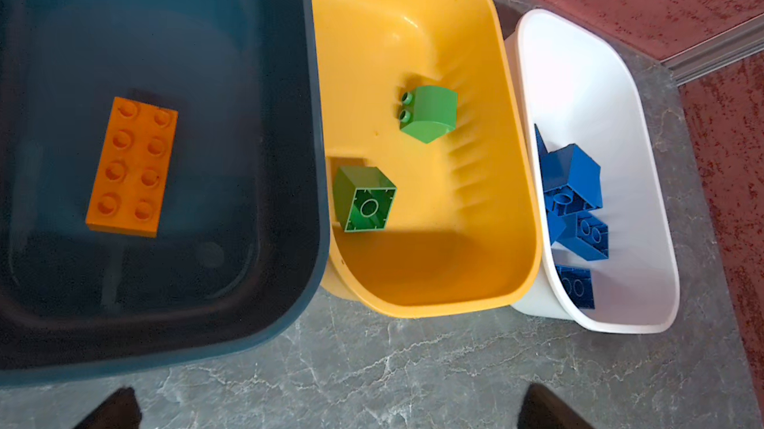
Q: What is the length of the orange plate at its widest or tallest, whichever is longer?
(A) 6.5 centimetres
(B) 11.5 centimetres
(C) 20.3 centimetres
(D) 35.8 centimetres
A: (A)
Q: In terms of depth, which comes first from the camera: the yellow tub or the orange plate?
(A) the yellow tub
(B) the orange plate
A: (B)
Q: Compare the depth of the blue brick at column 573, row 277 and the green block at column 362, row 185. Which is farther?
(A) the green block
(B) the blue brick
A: (B)
